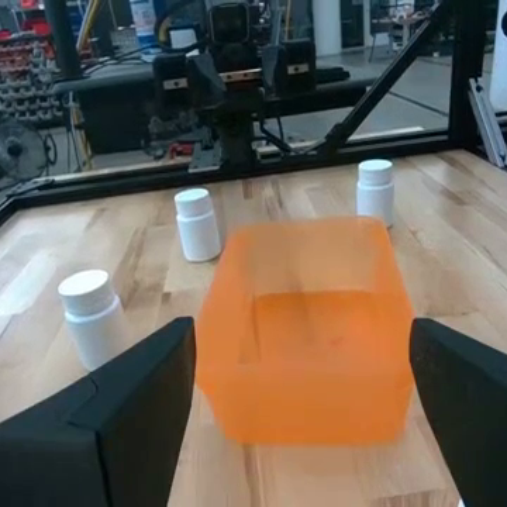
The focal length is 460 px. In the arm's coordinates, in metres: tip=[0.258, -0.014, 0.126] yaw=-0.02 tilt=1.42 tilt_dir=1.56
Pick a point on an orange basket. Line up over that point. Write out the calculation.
Orange basket: pixel (304, 379)
Spot straight below the gripper: below the picture
Gap right in the picture ≈ 0.001 m
Gap up in the picture ≈ 0.097 m
Picture right, in the arm's axes = (cos(yaw), sin(yaw)) = (cos(-0.02), sin(-0.02)) = (1.000, -0.020)
Picture up, in the arm's axes = (-sin(yaw), cos(yaw)) = (0.020, 1.000)
Move = gap right × picture right + gap up × picture up = 0.001 × (1.000, -0.020) + 0.097 × (0.020, 1.000) = (0.003, 0.097) m
New position = tip + move = (0.258, -0.014) + (0.003, 0.097) = (0.261, 0.083) m
Length of the move = √(0.003² + 0.097²) = 0.097 m
Already lined up (within 0.02 m)? 0.097 ≥ 0.02, so no
